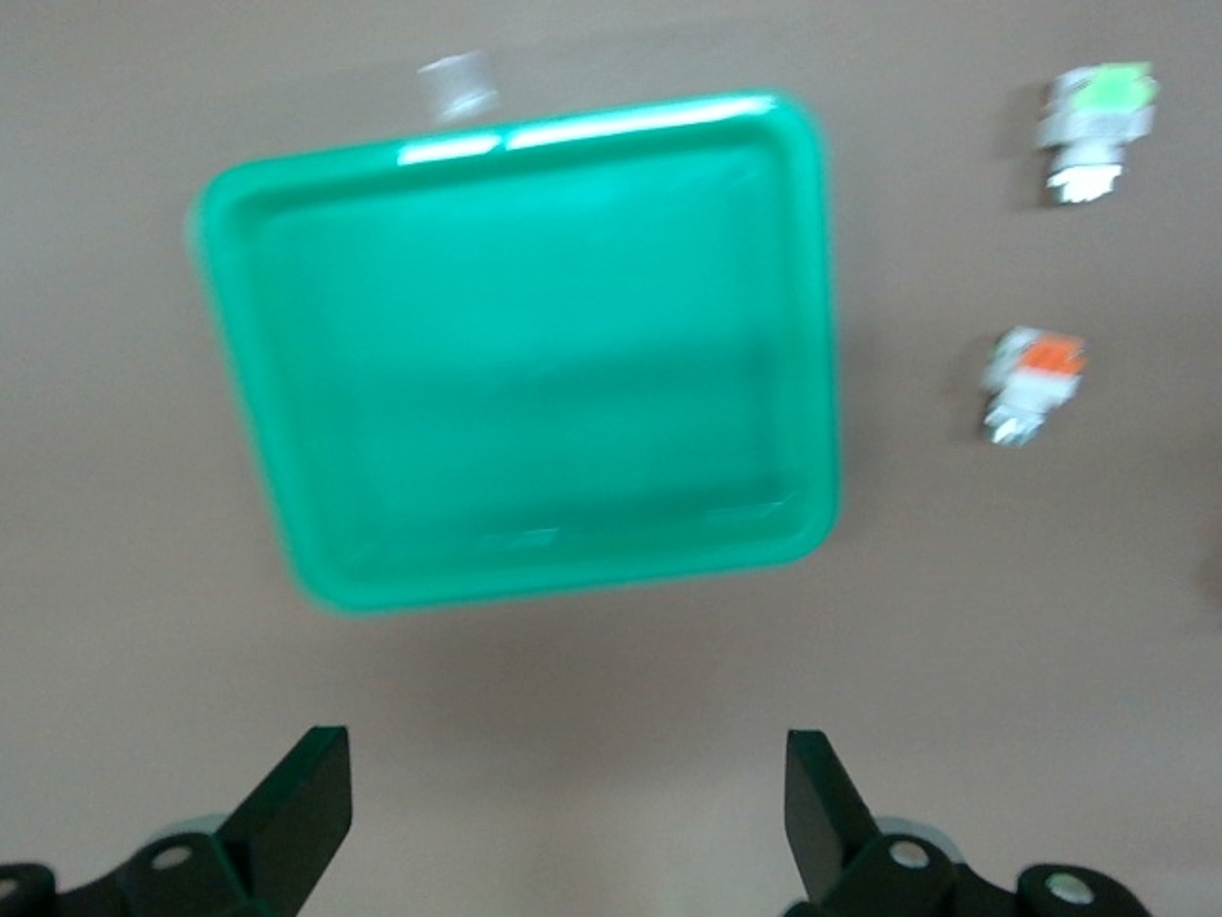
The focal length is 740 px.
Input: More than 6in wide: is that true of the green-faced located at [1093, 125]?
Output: No.
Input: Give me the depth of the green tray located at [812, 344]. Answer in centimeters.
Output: Roughly 40.7cm.
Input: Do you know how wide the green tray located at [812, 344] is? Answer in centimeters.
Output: It's about 32.9cm across.
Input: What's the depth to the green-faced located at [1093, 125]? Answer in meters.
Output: 0.380m, roughly.
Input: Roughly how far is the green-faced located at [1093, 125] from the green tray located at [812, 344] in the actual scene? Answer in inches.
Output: Roughly 7.1in.
